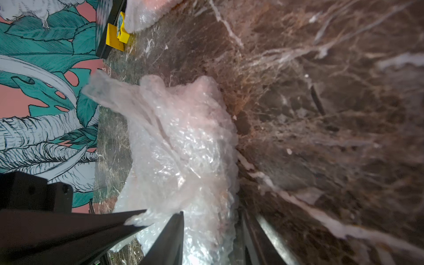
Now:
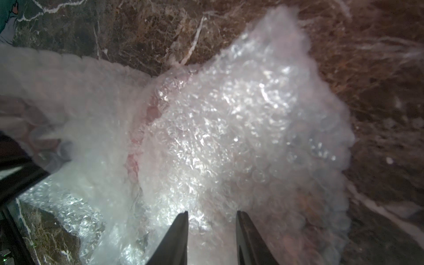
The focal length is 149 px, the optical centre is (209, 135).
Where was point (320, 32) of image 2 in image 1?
[228, 62]
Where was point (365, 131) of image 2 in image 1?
[268, 129]
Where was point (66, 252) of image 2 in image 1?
[124, 260]
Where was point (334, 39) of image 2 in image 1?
[236, 64]
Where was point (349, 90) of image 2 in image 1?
[251, 99]
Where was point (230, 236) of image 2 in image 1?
hidden
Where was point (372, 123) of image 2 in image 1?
[271, 121]
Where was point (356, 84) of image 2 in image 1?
[255, 92]
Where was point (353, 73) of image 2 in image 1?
[251, 85]
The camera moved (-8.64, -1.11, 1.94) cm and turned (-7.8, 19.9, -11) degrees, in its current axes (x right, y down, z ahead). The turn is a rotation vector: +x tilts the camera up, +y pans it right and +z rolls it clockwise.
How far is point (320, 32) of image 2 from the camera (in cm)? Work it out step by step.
Match in image 1: (228, 62)
Lens distortion: small, but non-square pixels can throw off triangulation
Depth by eye ≈ 9.7 cm
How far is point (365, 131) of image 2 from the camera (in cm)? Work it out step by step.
Match in image 1: (268, 129)
Lens distortion: small
Corrected for the turn = (268, 129) rotated by (7.8, -19.9, 11) degrees = (216, 115)
Disparity in x = 216 − 365 = -149 px
Pixels from centre = 216 − 209 = 7 px
Depth = (focal length × move right − pixels from centre × move ahead) ÷ disparity = (149 × (-8.64) − 7 × 1.94) ÷ (-149) = (-1287.36 − 13.58) ÷ (-149) = -1300.94 ÷ (-149) = 8.7 cm
